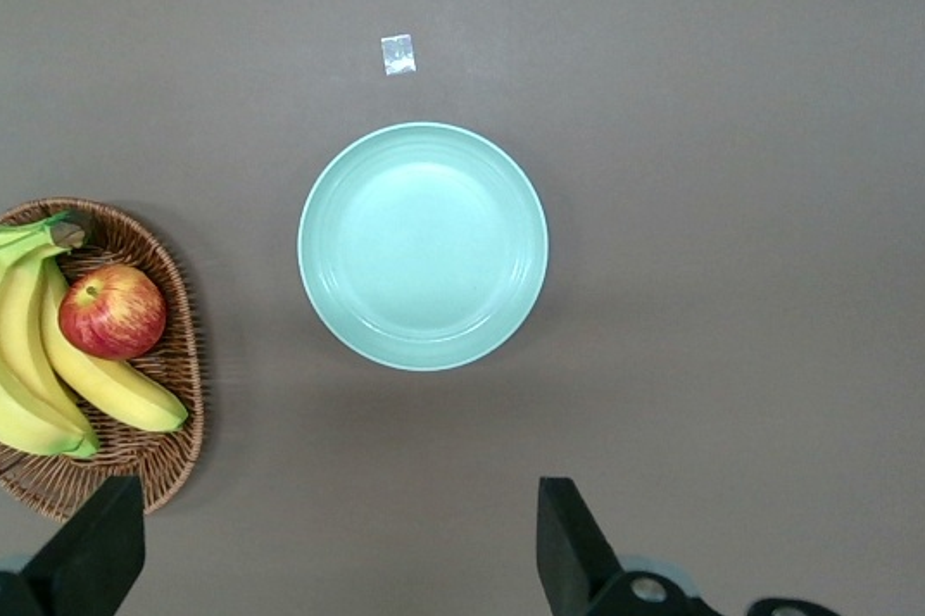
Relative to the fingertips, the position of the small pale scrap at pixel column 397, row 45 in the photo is higher.
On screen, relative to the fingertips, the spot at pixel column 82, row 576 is lower.
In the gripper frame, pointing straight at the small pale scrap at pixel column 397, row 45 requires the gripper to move up.
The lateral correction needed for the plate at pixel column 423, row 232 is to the right.
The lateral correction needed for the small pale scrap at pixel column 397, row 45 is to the right.
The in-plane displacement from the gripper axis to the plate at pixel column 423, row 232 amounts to 41 millimeters to the right and 34 millimeters up.
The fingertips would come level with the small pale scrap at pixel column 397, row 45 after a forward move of 390 millimeters.
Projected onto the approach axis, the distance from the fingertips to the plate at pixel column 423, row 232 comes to 386 millimeters.
